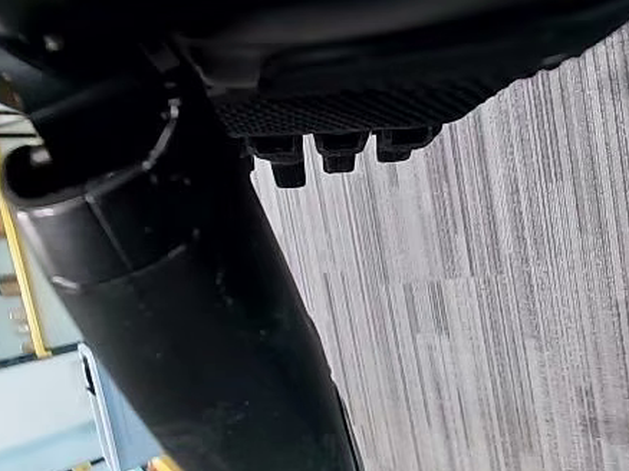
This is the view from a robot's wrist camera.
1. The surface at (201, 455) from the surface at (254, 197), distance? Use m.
0.043 meters
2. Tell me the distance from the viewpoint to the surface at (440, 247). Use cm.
81.6 centimeters
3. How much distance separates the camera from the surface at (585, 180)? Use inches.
24.2 inches
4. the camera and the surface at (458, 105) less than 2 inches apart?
no
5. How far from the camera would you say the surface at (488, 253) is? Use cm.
73.9 centimeters
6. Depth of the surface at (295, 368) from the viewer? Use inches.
2.6 inches
